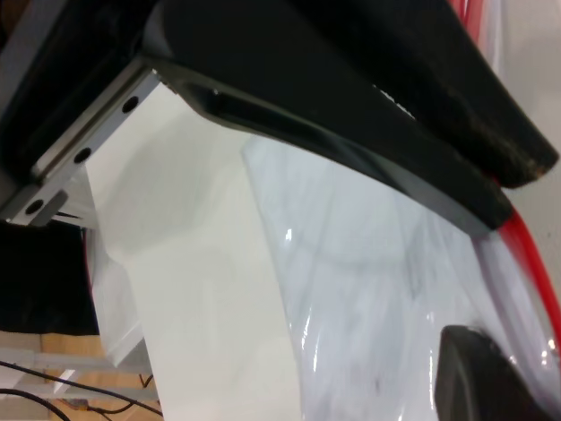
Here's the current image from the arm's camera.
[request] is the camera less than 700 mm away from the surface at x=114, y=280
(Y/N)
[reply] N
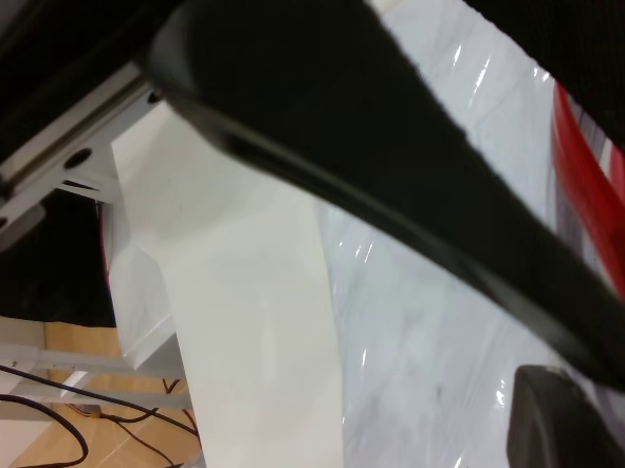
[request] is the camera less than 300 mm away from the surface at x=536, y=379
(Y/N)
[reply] Y
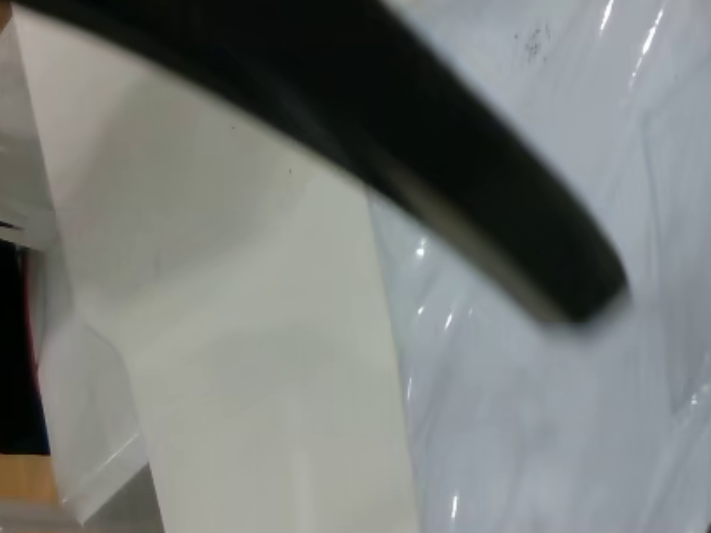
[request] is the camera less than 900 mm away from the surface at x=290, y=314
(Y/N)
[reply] Y
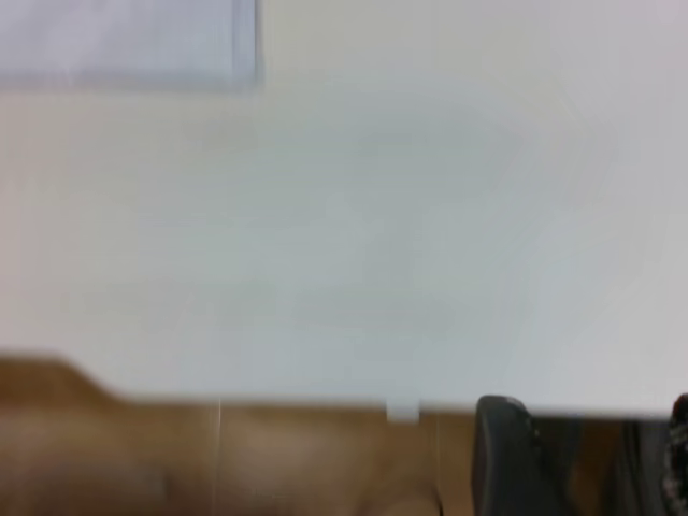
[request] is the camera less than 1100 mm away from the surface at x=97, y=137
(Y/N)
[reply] Y
